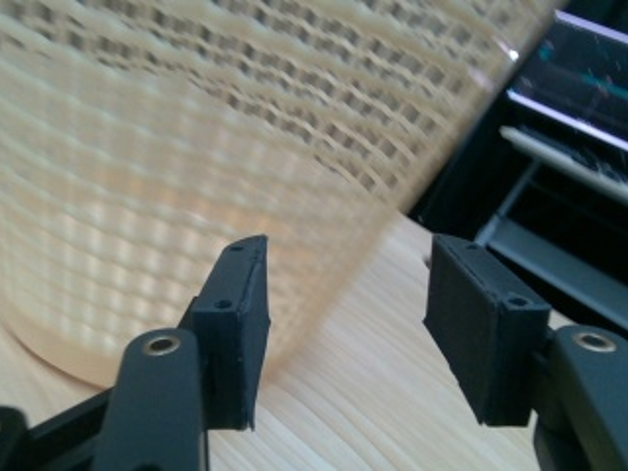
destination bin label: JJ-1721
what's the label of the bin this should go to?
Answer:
it should go to the bin labelled JJ-1721.
What's the camera's distance to the surface at column 574, row 169? Give it in m.
Answer:
1.61 metres
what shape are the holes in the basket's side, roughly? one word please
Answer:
square
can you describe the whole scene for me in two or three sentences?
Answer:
a big cream basket with a grid of openings fills the upper left, standing on a light wood-grain surface. two black gripper fingers reach in from the bottom with a gap between them. the background at the right is dark, with some grey bars and bright purplish-white strips.
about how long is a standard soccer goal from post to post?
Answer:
about 7.3 metres
What's the as-the-crow-flies distance from the basket wall near column 191, row 177 to the spot near column 621, row 89? Give it in m.
Answer:
1.99 metres
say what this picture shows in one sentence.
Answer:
a black two-fingered gripper is open in front of a cream woven-look basket on a pale wood-grain surface.
